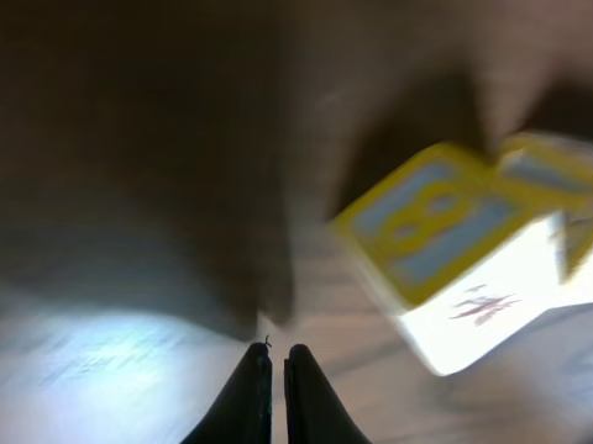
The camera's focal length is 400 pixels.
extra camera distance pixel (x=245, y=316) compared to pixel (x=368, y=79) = 2.1cm
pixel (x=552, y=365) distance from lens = 20.0cm
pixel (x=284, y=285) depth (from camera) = 9.4cm
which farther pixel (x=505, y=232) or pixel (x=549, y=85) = pixel (x=549, y=85)
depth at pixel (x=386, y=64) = 7.3cm
